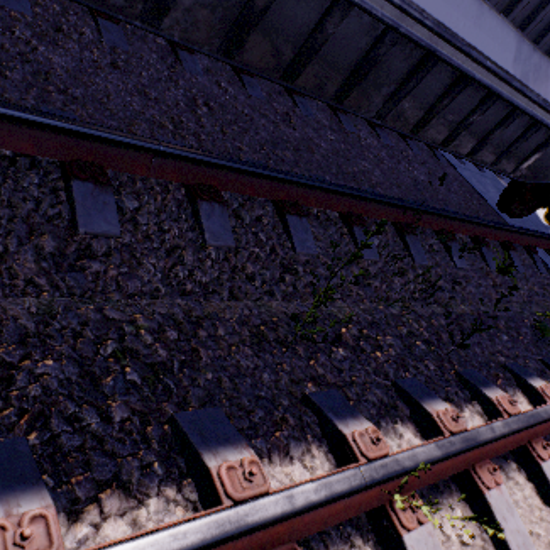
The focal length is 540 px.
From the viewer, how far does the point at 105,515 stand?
1681mm

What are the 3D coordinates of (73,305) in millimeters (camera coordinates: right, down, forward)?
(-870, 127, 2300)

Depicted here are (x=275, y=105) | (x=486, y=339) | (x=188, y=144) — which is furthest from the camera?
(x=275, y=105)

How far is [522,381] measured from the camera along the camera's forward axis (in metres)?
4.14

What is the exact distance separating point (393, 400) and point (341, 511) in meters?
1.08

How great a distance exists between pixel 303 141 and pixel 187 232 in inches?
95.4

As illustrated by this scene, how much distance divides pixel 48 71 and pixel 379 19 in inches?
78.3

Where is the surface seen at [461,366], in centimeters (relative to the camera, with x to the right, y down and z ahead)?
(129, 63, 388)

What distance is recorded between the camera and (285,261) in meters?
3.50

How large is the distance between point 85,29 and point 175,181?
5.79 ft

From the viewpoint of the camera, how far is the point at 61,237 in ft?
8.02

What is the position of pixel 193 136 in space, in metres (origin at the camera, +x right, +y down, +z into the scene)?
(-0.58, -0.99, 3.77)

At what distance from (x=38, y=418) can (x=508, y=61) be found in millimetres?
3670

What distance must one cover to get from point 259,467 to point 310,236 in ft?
6.79

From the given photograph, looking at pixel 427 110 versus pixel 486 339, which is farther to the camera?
pixel 486 339

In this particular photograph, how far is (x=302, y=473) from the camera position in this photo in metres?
2.28

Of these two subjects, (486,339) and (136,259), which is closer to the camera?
(136,259)

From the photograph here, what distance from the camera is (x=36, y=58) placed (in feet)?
10.7

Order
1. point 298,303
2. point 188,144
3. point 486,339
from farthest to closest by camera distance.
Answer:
point 486,339
point 188,144
point 298,303

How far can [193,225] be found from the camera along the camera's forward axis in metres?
3.10

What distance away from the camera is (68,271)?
2.37 metres

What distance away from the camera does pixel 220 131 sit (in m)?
4.12

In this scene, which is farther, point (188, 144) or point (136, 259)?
point (188, 144)
